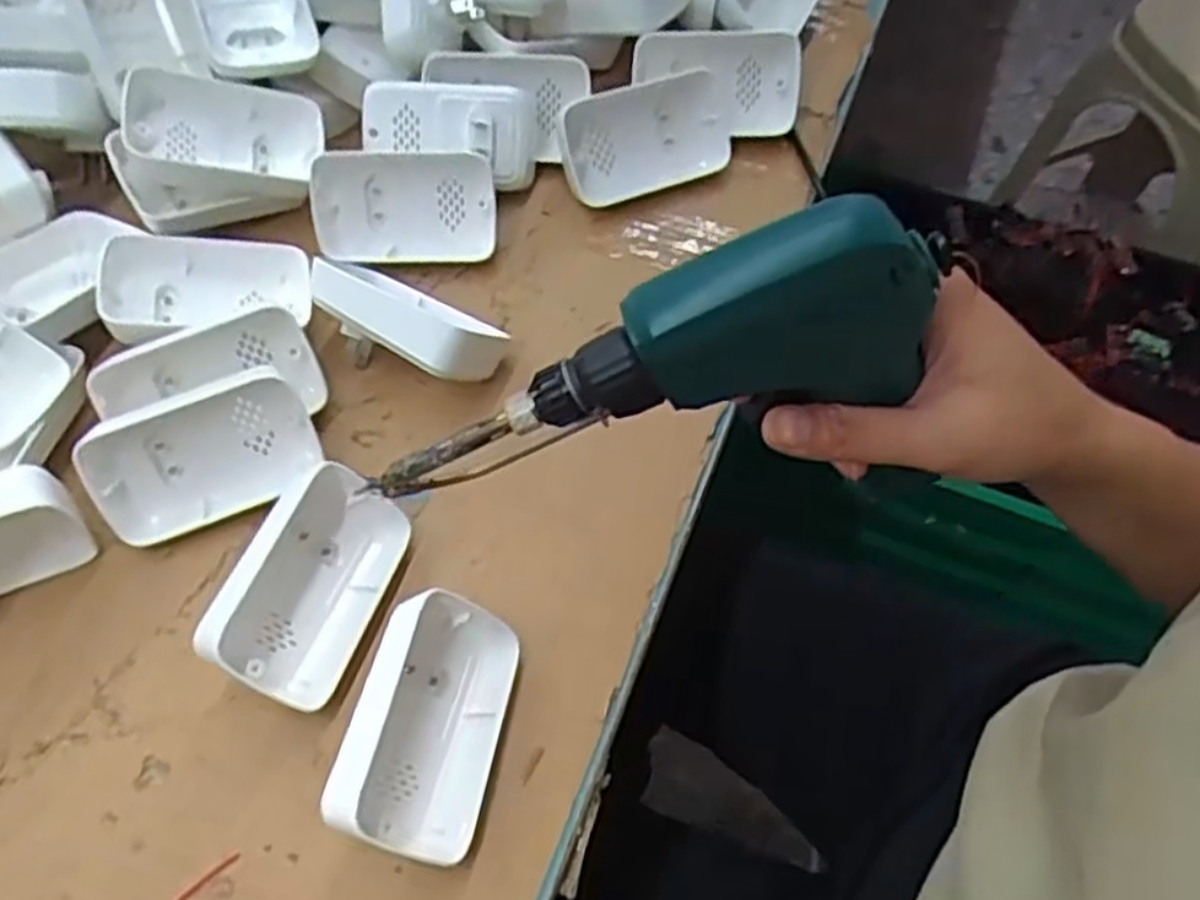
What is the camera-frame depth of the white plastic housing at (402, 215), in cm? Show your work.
Opposite edges: (309, 207), (496, 207)
Real span parallel to the image plane: about 10.0 cm
Span in the image = 496 - 309 = 187 px
Focal length: about 930 px
Depth = focal length * real span / span in the image = 930 * 10.0 / 187 = 49.7 cm
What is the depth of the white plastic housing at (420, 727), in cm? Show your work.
Opposite edges: (477, 603), (385, 851)
Real span parallel to the image plane: about 10.5 cm
Span in the image = sqrt((477 - 385)^2 + (851 - 603)^2) = 265 px
Depth = focal length * real span / span in the image = 930 * 10.5 / 265 = 36.8 cm
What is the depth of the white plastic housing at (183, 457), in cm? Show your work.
Opposite edges: (91, 499), (309, 415)
Real span parallel to the image plane: about 10.7 cm
Span in the image = sqrt((309 - 91)^2 + (499 - 415)^2) = 234 px
Depth = focal length * real span / span in the image = 930 * 10.7 / 234 = 42.5 cm
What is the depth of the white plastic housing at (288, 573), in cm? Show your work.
Opposite edges: (358, 474), (235, 679)
Real span parallel to the image plane: about 10.2 cm
Span in the image = sqrt((358 - 235)^2 + (679 - 474)^2) = 239 px
Depth = focal length * real span / span in the image = 930 * 10.2 / 239 = 39.7 cm
